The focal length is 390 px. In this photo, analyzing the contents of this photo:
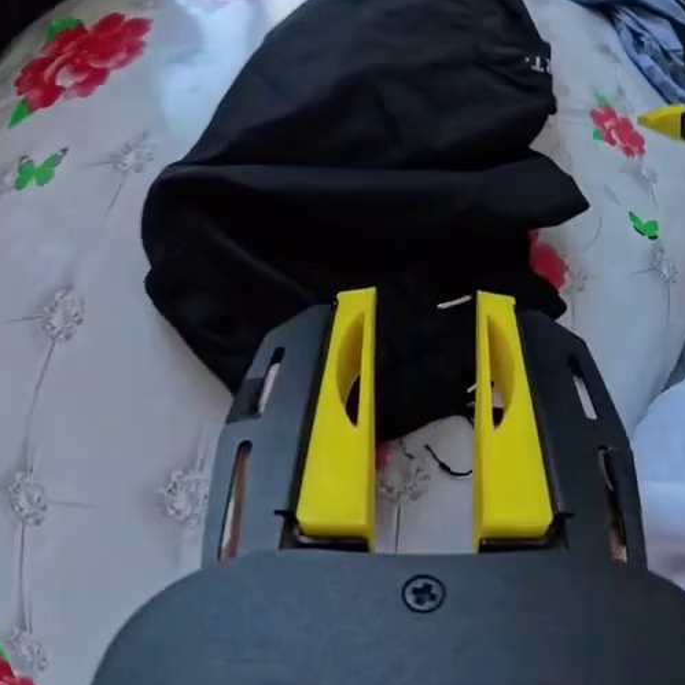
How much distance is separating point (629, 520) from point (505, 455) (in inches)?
1.11

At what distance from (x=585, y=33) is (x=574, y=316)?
1.392ft

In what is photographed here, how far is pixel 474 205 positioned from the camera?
0.19 meters

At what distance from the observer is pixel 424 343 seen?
20.5 cm

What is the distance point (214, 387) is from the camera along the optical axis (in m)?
0.20

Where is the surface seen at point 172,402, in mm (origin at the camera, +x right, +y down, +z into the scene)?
(-91, 33, 201)

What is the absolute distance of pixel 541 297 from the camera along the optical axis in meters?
0.22

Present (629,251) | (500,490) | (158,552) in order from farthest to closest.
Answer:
(629,251) → (158,552) → (500,490)

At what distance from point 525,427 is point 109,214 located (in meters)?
0.26

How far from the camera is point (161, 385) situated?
0.20m

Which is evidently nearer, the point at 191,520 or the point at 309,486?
the point at 309,486

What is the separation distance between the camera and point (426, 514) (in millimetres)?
197

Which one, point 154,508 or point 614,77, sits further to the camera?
point 614,77

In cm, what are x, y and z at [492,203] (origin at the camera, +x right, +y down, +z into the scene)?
(8.0, -7.5, 19.0)

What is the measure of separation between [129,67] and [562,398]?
373 mm

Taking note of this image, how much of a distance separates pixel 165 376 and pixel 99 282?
0.07m

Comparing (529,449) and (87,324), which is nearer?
(529,449)

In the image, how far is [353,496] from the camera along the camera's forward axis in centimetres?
7.0

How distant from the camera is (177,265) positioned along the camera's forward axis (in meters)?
0.20

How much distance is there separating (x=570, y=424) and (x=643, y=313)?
0.806 ft

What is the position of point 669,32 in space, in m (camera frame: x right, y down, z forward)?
(0.452, -0.451, 0.300)

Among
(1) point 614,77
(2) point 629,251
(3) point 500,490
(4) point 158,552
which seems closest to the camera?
(3) point 500,490

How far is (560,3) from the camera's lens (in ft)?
1.12
